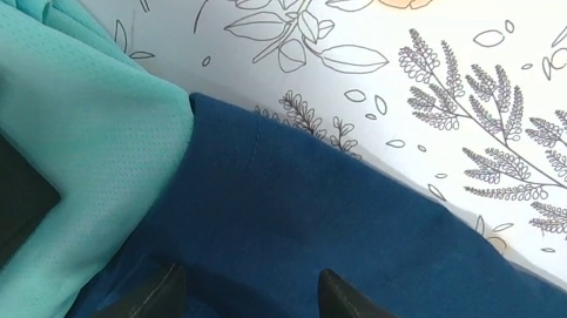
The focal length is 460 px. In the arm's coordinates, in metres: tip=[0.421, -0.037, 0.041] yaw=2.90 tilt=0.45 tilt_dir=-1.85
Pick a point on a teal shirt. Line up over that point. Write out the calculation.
Teal shirt: at (100, 126)
Where the gripper would land: (247, 259)
Offset right in the picture: about -0.040 m
Offset up in the picture: about 0.050 m
Picture right, in the arm's axes = (cos(yaw), sin(yaw)) = (cos(2.90), sin(2.90)) = (-0.971, 0.239)
Picture up, in the arm's axes = (-sin(yaw), cos(yaw)) = (-0.239, -0.971)
Move = offset right * picture right + offset up * picture up = -0.040 * (-0.971, 0.239) + 0.050 * (-0.239, -0.971) = (0.027, -0.058) m
Target = tip + move = (0.421, -0.037) + (0.027, -0.058) = (0.448, -0.095) m
Length of the move = sqrt(0.027^2 + (-0.058)^2) = 0.064 m
Lined up before the move (within 0.02 m)? 0.064 >= 0.02, so no
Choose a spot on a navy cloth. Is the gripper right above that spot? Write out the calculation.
Navy cloth: at (264, 208)
Where the gripper would land: (247, 259)
Offset right in the picture: about 0.007 m
Offset up in the picture: about 0.019 m
Picture right, in the arm's axes = (cos(yaw), sin(yaw)) = (cos(2.90), sin(2.90)) = (-0.971, 0.239)
Picture up, in the arm's axes = (-sin(yaw), cos(yaw)) = (-0.239, -0.971)
Move = offset right * picture right + offset up * picture up = 0.007 * (-0.971, 0.239) + 0.019 * (-0.239, -0.971) = (-0.011, -0.017) m
Target = tip + move = (0.421, -0.037) + (-0.011, -0.017) = (0.410, -0.054) m
Length of the move = sqrt((-0.011)^2 + (-0.017)^2) = 0.02025 m
Lined up (within 0.02 m)? 0.02025 >= 0.02, so no
